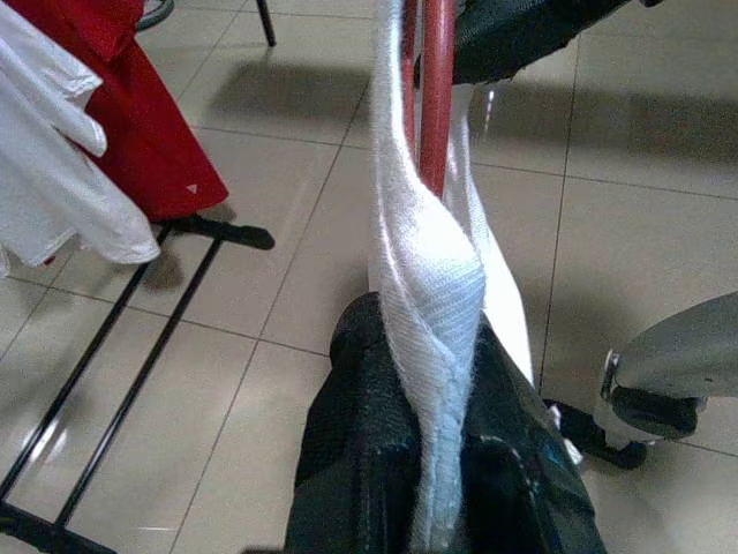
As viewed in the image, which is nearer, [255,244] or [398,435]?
[398,435]

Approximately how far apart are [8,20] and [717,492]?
1165 millimetres

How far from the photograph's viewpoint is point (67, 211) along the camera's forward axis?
66.5 cm

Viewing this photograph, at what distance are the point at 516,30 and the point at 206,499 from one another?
34.76 inches

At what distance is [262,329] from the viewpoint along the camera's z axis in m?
0.95

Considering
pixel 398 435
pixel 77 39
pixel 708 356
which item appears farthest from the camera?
pixel 77 39

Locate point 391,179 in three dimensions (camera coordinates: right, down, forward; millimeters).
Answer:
(2, -14, 63)

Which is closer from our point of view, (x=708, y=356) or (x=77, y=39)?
(x=708, y=356)

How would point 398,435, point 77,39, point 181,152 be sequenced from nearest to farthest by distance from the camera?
1. point 398,435
2. point 77,39
3. point 181,152

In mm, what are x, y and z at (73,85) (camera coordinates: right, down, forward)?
(-380, -246, 578)

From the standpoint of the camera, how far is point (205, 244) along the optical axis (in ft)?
3.49

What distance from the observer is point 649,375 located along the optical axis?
19.09 inches

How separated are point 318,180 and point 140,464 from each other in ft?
2.29

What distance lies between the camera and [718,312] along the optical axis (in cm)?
40.4

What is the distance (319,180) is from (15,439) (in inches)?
32.18

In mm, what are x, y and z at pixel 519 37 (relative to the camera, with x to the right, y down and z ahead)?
(45, -77, 145)

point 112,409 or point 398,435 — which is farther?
point 112,409

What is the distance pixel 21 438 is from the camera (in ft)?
2.97

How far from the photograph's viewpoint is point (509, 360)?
0.224ft

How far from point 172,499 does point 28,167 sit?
1.924ft

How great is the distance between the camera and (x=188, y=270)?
1037 mm

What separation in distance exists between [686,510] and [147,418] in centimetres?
95.3

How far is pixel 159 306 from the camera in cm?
100.4
